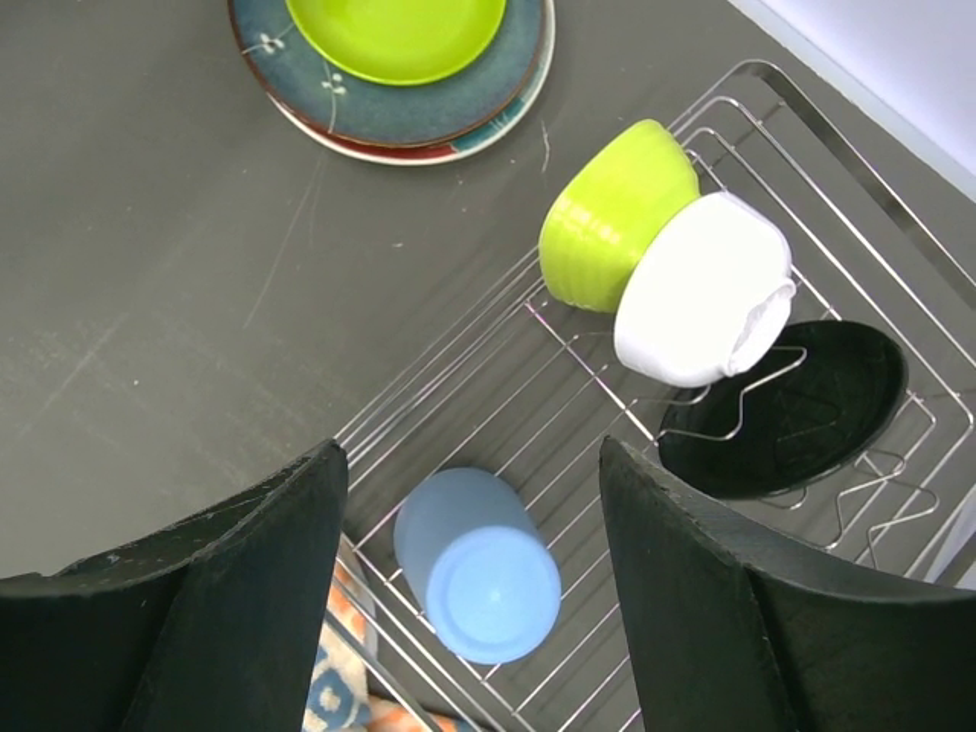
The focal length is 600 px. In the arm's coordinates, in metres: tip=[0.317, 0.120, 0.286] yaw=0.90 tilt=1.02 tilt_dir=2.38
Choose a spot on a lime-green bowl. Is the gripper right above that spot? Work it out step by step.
Lime-green bowl: pixel (601, 224)
Where the gripper would land: (416, 452)
Offset right in the picture ≈ 0.082 m
Offset up in the picture ≈ 0.114 m
Picture right, in the arm's axes = (cos(yaw), sin(yaw)) = (cos(0.90), sin(0.90)) = (0.622, 0.783)
Picture up, in the arm's axes = (-sin(yaw), cos(yaw)) = (-0.783, 0.622)
Move = offset right · picture right + offset up · picture up = 0.082 · (0.622, 0.783) + 0.114 · (-0.783, 0.622) = (-0.038, 0.135) m
New position = tip + move = (0.317, 0.120) + (-0.038, 0.135) = (0.279, 0.255) m
Length of the move = √((-0.038)² + 0.135²) = 0.140 m
Lined up (within 0.02 m)? 0.140 ≥ 0.02, so no
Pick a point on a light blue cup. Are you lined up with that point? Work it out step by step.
Light blue cup: pixel (473, 555)
Where the gripper would land: (416, 452)
Offset right in the picture ≈ 0.018 m
Offset up in the picture ≈ -0.045 m
Picture right, in the arm's axes = (cos(yaw), sin(yaw)) = (cos(0.90), sin(0.90)) = (0.622, 0.783)
Picture up, in the arm's axes = (-sin(yaw), cos(yaw)) = (-0.783, 0.622)
Move = offset right · picture right + offset up · picture up = 0.018 · (0.622, 0.783) + (-0.045) · (-0.783, 0.622) = (0.046, -0.014) m
New position = tip + move = (0.317, 0.120) + (0.046, -0.014) = (0.363, 0.106) m
Length of the move = √(0.046² + (-0.014)²) = 0.048 m
Lined up (within 0.02 m)? 0.048 ≥ 0.02, so no
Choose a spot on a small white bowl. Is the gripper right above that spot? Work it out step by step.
Small white bowl: pixel (709, 293)
Where the gripper would land: (416, 452)
Offset right in the picture ≈ 0.133 m
Offset up in the picture ≈ 0.079 m
Picture right, in the arm's axes = (cos(yaw), sin(yaw)) = (cos(0.90), sin(0.90)) = (0.622, 0.783)
Picture up, in the arm's axes = (-sin(yaw), cos(yaw)) = (-0.783, 0.622)
Move = offset right · picture right + offset up · picture up = 0.133 · (0.622, 0.783) + 0.079 · (-0.783, 0.622) = (0.021, 0.153) m
New position = tip + move = (0.317, 0.120) + (0.021, 0.153) = (0.338, 0.273) m
Length of the move = √(0.021² + 0.153²) = 0.154 m
Lined up (within 0.02 m)? 0.154 ≥ 0.02, so no
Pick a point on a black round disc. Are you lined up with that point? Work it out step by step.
Black round disc: pixel (815, 418)
Where the gripper would land: (416, 452)
Offset right in the picture ≈ 0.230 m
Offset up in the picture ≈ 0.022 m
Picture right, in the arm's axes = (cos(yaw), sin(yaw)) = (cos(0.90), sin(0.90)) = (0.622, 0.783)
Picture up, in the arm's axes = (-sin(yaw), cos(yaw)) = (-0.783, 0.622)
Move = offset right · picture right + offset up · picture up = 0.230 · (0.622, 0.783) + 0.022 · (-0.783, 0.622) = (0.126, 0.194) m
New position = tip + move = (0.317, 0.120) + (0.126, 0.194) = (0.443, 0.314) m
Length of the move = √(0.126² + 0.194²) = 0.231 m
Lined up (within 0.02 m)? 0.231 ≥ 0.02, so no
